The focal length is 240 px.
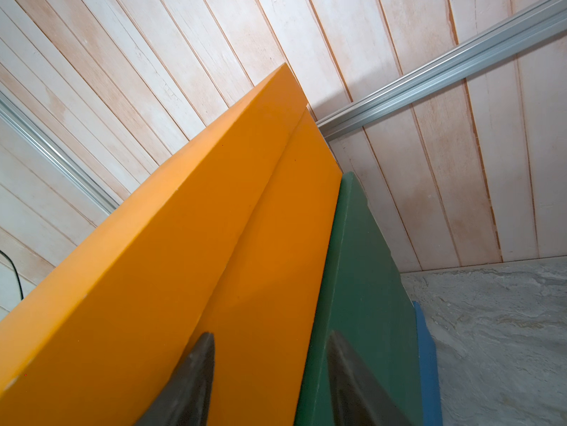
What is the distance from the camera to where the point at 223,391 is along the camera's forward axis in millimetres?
95

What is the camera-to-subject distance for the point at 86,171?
2.315 ft

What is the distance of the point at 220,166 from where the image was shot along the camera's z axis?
11.7cm

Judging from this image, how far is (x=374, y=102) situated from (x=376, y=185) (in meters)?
0.17

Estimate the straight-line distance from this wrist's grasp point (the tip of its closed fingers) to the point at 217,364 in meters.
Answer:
0.02

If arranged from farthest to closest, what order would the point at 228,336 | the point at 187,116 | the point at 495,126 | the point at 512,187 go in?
the point at 187,116 → the point at 512,187 → the point at 495,126 → the point at 228,336

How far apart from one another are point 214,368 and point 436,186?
1.571ft

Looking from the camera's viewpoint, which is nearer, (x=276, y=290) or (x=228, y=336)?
(x=228, y=336)

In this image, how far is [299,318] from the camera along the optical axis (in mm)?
147

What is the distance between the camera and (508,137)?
1.200 feet

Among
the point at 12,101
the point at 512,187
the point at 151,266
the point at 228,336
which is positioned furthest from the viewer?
the point at 12,101

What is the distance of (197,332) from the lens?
9.2 centimetres

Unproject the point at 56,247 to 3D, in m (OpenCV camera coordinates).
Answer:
(-0.631, 0.091, 0.632)

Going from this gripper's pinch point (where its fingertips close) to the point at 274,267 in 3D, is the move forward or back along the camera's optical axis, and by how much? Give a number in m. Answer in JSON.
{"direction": "forward", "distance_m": 0.043}

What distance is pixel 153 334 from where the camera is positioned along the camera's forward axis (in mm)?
78

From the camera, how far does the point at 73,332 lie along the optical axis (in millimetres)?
62

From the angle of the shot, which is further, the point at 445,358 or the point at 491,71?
the point at 445,358

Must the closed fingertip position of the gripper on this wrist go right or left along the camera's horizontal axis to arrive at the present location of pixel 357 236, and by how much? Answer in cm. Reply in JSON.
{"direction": "right", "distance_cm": 7.3}

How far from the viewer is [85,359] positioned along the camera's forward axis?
2.49 inches

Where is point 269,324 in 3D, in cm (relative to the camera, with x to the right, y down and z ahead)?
(-0.8, 5.4, 12.5)

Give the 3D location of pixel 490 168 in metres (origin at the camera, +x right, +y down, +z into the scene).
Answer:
(0.335, -0.067, 0.400)

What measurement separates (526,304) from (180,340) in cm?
54.8

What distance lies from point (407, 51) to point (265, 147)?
31.1 centimetres

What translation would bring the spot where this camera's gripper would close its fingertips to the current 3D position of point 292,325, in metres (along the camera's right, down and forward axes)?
(0.009, 0.012, 0.045)

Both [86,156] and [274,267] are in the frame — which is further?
[86,156]

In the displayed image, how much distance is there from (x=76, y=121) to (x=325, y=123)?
650 mm

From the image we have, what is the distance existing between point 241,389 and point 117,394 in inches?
2.05
